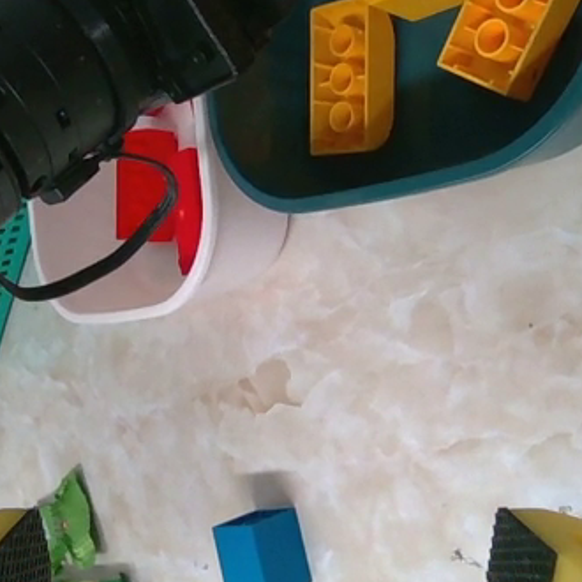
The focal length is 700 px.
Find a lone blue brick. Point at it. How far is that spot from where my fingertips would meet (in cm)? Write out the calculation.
Where the fingertips would meet: at (271, 543), depth ≈ 9.3 cm
Lone blue brick: at (263, 556), depth ≈ 33.6 cm
Forward = object depth - fingertip depth = 33.6 - 9.3 = 24.3 cm
Right of the fingertips ≈ -0.2 cm
Down from the fingertips ≈ 9.8 cm
Distance = sqrt(forward^2 + right^2 + down^2) = sqrt(24.3^2 + (-0.2)^2 + 9.8^2) = 26.2 cm
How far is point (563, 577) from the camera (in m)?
0.07
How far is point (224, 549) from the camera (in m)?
0.35
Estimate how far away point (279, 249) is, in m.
0.35
